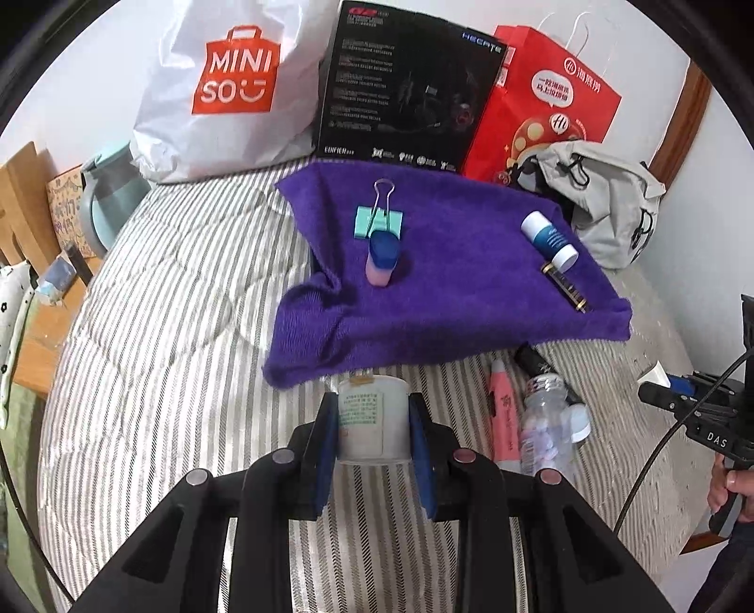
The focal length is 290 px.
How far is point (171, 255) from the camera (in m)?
0.213
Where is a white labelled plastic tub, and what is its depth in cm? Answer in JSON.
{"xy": [372, 420], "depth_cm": 9.9}
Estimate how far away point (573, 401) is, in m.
0.186
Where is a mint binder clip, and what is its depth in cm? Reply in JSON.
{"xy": [380, 222], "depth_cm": 24.8}
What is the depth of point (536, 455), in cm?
15.1
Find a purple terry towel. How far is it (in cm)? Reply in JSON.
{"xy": [448, 264], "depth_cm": 25.3}
